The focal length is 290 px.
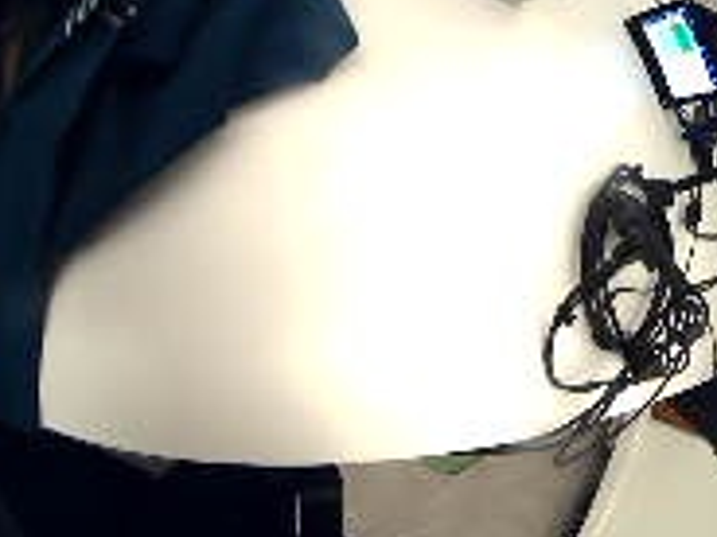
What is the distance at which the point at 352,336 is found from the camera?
0.137m

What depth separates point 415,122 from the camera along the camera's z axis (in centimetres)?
14.7

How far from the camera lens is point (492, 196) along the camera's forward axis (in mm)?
156

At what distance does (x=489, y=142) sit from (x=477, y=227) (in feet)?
0.176

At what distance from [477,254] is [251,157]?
12.3cm

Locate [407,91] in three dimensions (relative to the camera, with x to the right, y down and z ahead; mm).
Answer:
(21, -96, 146)

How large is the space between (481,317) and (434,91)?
131 millimetres

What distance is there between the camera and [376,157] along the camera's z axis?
0.468ft

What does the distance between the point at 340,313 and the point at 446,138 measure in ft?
0.353

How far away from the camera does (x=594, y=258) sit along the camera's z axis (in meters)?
0.160

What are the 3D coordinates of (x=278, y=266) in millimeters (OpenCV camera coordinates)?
(-35, -1, 132)

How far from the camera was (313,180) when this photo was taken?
13.7 centimetres

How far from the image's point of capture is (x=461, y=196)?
0.152m

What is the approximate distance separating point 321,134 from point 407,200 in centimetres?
5.2

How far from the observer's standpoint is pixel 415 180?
0.146 m

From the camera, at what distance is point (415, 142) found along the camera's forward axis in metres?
0.146

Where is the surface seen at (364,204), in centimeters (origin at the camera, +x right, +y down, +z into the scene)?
(0.2, -3.1, 14.1)

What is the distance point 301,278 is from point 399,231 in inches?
2.01
